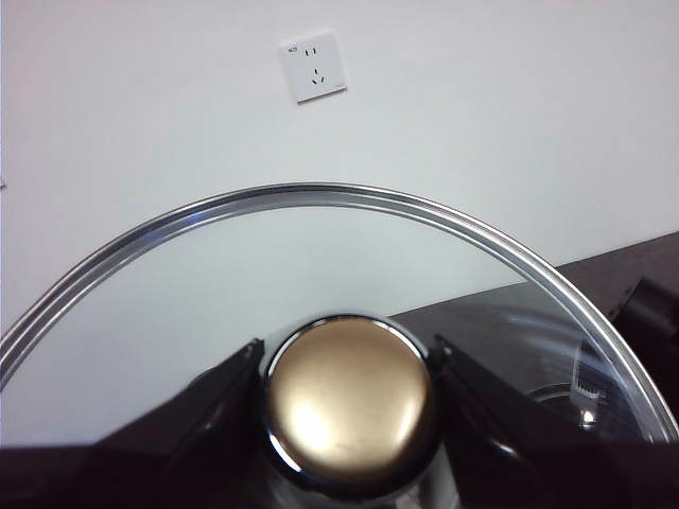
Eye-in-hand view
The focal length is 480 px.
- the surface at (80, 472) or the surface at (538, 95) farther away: surface at (538, 95)
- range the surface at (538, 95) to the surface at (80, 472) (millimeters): 916
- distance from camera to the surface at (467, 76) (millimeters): 813
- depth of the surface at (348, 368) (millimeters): 106
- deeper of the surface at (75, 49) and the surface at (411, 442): surface at (75, 49)
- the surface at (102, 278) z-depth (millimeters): 189
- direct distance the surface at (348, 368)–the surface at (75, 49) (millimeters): 836
